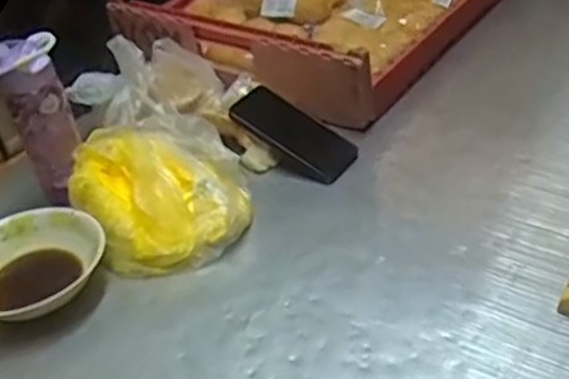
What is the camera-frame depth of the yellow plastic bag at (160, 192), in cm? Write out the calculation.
Edge pixels: (69, 200), (250, 200)
Real span across the view: about 22.0 cm
Span in the image = 250 - 69 = 181 px
Focal length: about 710 px
Distance from the camera = focal length * real span / span in the image = 710 * 22.0 / 181 = 86.3 cm
